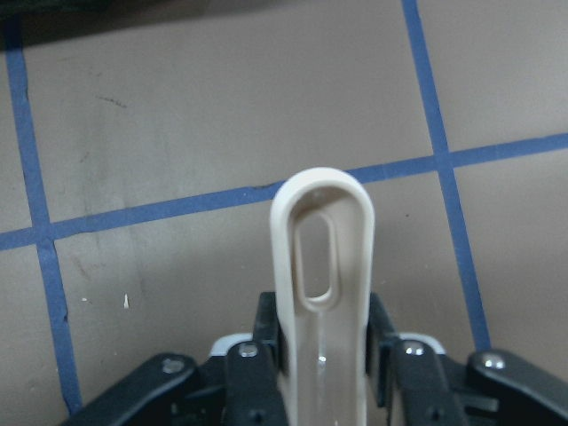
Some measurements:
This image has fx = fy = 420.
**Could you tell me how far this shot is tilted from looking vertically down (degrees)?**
approximately 5 degrees

